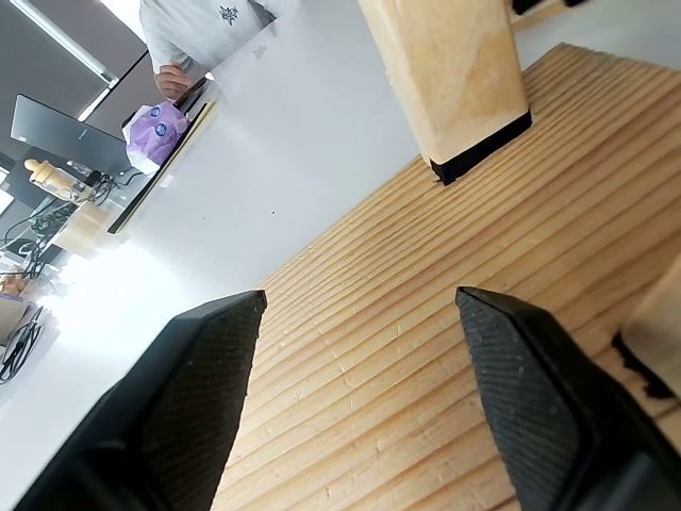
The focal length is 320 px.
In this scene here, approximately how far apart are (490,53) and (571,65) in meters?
0.06

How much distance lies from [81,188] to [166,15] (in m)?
0.57

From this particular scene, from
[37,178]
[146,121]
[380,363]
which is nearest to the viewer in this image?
[380,363]

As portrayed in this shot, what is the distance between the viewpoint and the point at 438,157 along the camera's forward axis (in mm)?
152

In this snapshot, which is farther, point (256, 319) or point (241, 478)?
point (241, 478)

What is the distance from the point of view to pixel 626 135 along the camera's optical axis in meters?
0.12

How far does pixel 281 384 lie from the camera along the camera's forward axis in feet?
0.48

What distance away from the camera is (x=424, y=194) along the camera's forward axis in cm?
16.4

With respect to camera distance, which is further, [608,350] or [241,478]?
[241,478]

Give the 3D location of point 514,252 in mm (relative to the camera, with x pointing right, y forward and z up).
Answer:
(61, 121, 9)

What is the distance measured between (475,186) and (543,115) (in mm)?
45

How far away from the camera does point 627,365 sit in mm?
86

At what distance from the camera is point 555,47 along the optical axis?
0.17 m

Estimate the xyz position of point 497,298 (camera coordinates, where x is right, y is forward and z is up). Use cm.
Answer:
(3.7, 8.1, -0.6)

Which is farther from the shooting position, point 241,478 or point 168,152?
point 168,152

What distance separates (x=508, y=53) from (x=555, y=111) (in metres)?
0.04

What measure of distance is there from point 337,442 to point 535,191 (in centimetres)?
12.4

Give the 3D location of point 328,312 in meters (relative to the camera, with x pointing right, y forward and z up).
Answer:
(-0.011, 0.156, -0.018)

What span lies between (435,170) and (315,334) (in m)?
0.10

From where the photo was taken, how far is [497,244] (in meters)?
0.13

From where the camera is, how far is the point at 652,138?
0.11 meters

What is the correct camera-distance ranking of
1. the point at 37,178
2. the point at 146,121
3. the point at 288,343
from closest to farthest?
the point at 288,343
the point at 146,121
the point at 37,178

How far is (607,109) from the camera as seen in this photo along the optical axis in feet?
0.43
